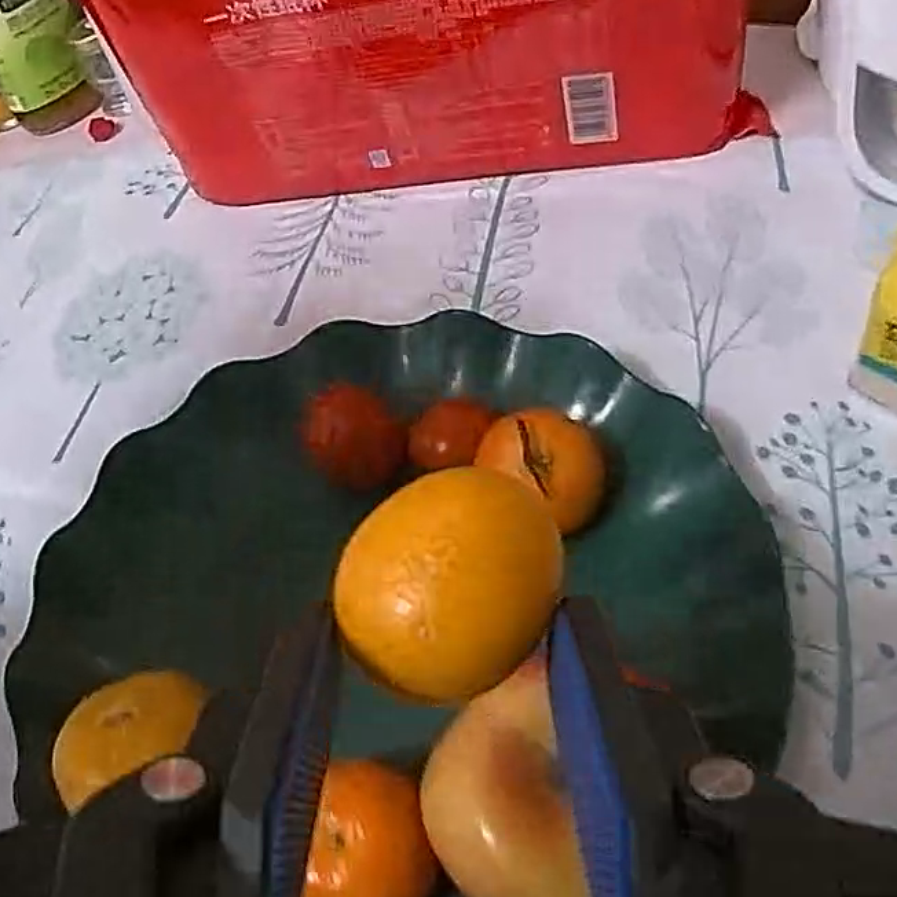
**If a flash went off at the camera, which object would its light reach last, the apple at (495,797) or the large yellow fruit at (450,579)?**
the apple

**Pulling a blind down over this picture from the top, which disappears first: the apple or the large yellow fruit at (450,579)?**
the large yellow fruit

